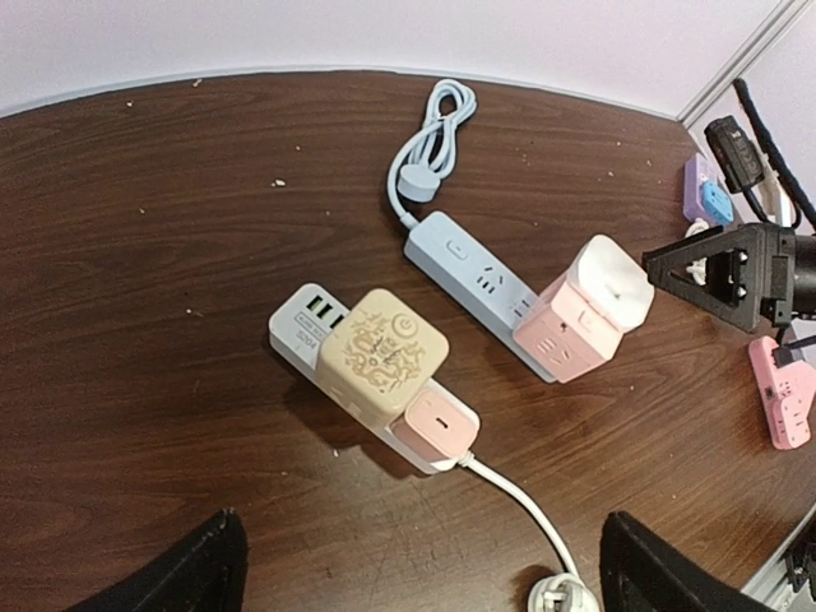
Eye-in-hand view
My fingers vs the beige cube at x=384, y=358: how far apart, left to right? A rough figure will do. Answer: 2 centimetres to the left
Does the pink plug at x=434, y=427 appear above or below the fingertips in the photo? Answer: above
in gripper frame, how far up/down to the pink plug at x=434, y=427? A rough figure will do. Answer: 7 centimetres down
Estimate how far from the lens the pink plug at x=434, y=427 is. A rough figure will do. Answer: approx. 24 centimetres
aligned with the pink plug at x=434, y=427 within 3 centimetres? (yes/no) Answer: no
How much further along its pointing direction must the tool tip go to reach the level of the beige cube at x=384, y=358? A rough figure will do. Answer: approx. 13 centimetres
